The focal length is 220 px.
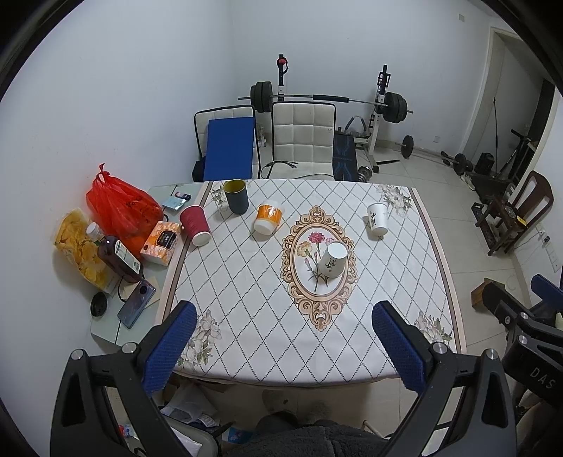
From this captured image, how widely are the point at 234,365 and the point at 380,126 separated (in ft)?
8.942

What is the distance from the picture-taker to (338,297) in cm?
53.9

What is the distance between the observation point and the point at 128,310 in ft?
1.646

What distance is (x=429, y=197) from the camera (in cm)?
184.5

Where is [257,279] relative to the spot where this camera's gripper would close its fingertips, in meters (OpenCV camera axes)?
(-0.069, 0.078, 0.448)

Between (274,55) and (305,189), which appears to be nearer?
(305,189)

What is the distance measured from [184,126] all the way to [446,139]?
119.91 inches

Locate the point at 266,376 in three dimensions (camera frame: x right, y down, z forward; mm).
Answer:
(-38, 318, 422)

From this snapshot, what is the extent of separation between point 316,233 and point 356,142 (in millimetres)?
2065

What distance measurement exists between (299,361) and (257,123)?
7.652ft

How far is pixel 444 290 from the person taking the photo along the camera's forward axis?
1.704 feet

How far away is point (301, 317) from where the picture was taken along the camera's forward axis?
1.677 ft

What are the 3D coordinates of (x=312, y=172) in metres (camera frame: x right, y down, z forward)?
(0.193, -0.427, 1.343)

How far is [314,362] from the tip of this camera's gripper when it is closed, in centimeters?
40.8

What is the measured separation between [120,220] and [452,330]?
3.482 feet

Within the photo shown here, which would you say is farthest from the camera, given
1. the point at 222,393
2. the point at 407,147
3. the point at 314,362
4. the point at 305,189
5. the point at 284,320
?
the point at 407,147

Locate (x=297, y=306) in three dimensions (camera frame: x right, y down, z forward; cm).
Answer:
(3.5, 17.3, 53.0)

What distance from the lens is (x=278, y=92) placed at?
5.902 feet

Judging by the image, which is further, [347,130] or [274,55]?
[347,130]

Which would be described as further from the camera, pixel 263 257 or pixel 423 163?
pixel 423 163

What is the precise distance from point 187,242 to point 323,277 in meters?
0.440

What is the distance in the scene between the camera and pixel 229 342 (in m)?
0.474

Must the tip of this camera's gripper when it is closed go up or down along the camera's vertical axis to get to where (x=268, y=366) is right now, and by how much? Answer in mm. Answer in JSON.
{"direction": "down", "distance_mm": 263}

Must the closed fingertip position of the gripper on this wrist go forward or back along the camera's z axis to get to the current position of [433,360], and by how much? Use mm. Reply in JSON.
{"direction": "back", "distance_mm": 63}

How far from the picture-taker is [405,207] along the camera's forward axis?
72.9 centimetres

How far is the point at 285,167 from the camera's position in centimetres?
137.4

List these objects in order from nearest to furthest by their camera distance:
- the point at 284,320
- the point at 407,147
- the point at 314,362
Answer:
the point at 314,362, the point at 284,320, the point at 407,147
